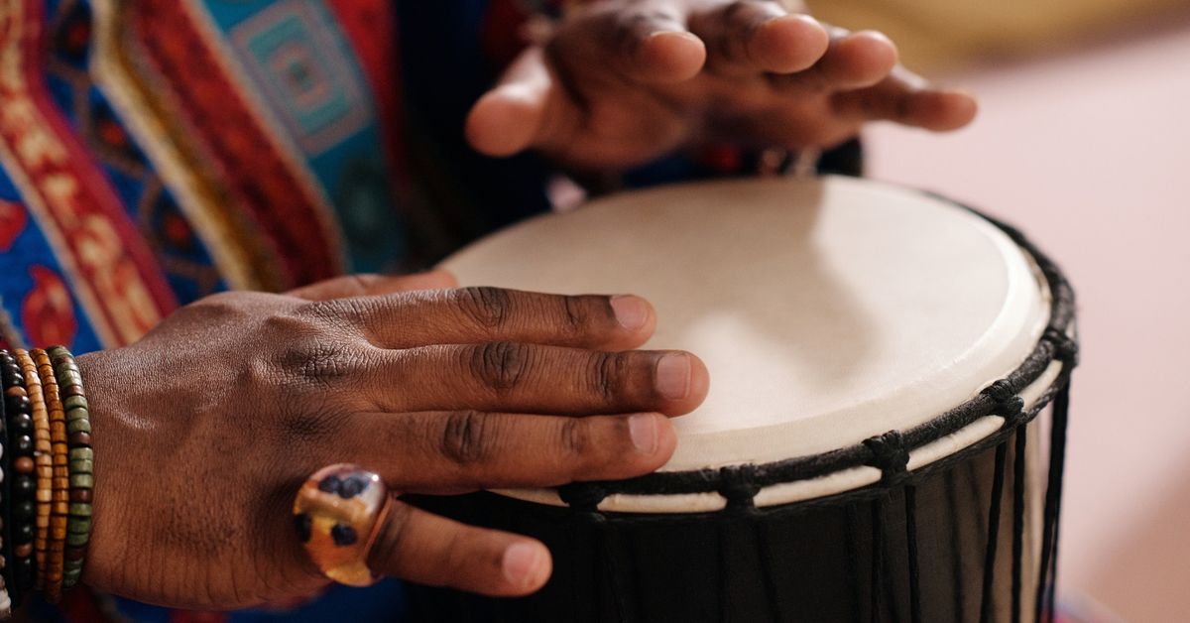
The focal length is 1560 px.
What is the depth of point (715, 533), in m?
0.463
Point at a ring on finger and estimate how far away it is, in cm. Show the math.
Location: (341, 521)
Opposite edges: (340, 463), (343, 582)
Size in pixels = √((343 − 340)² + (582 − 463)²) = 119 px
Physical size ≈ 3.3 cm
Depth = focal length × physical size ÷ size in pixels = 1560 × 3.3 ÷ 119 = 43.3 cm
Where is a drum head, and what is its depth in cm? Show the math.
Location: (795, 302)
Opposite edges: (447, 259), (1037, 335)
Size in pixels = √((1037 − 447)² + (335 − 259)²) = 595 px
Physical size ≈ 20.0 cm
Depth = focal length × physical size ÷ size in pixels = 1560 × 20.0 ÷ 595 = 52.4 cm
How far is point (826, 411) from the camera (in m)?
0.455
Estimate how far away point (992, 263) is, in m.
0.523
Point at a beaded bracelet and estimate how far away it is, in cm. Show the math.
Location: (58, 480)
Opposite edges: (41, 349), (58, 599)
Size in pixels = √((58 − 41)² + (599 − 349)²) = 251 px
Physical size ≈ 7.3 cm
Depth = focal length × physical size ÷ size in pixels = 1560 × 7.3 ÷ 251 = 45.4 cm
